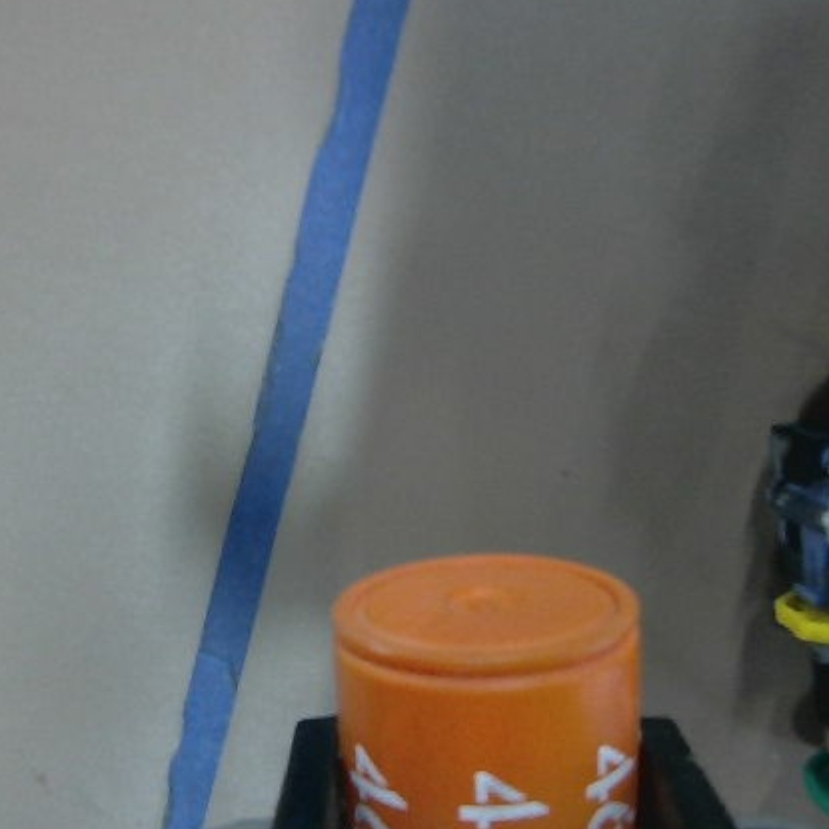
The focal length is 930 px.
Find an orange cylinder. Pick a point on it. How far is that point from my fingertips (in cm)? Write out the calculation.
Where the fingertips would meet: pixel (482, 771), depth: about 16.0 cm
Orange cylinder: pixel (488, 666), depth: about 12.7 cm
Forward = object depth - fingertip depth = 12.7 - 16.0 = -3.3 cm
Right of the fingertips: about -0.2 cm
Down from the fingertips: about -2.6 cm
Total distance = sqrt(forward^2 + right^2 + down^2) = sqrt((-3.3)^2 + (-0.2)^2 + (-2.6)^2) = 4.2 cm
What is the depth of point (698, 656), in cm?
19.7
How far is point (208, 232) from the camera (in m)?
0.177
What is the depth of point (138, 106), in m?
0.172
